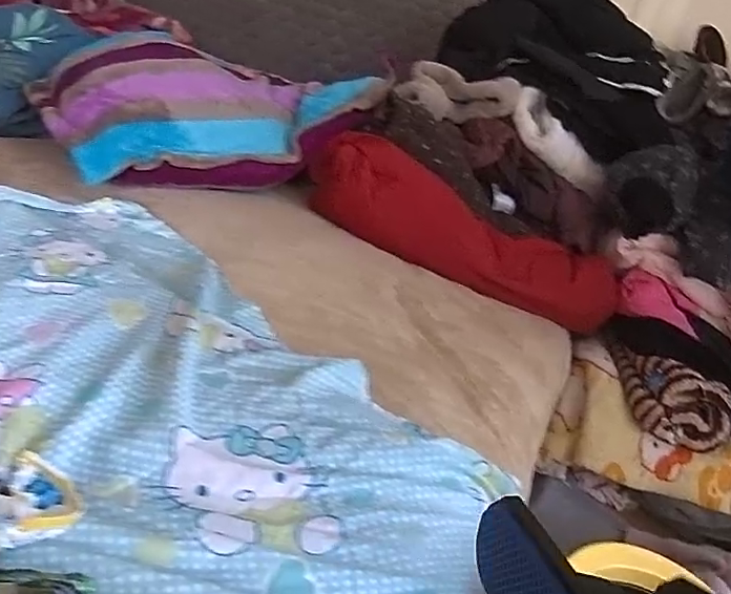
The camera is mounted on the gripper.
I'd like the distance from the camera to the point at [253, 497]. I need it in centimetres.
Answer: 35.4 centimetres
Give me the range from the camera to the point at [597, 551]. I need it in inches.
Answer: 15.6 inches
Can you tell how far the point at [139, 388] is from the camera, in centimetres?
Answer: 38.3 centimetres
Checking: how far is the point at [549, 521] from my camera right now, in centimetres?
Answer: 91.3 centimetres
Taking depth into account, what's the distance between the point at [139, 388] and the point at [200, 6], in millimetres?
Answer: 1510 millimetres
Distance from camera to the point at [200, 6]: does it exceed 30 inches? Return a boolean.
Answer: true
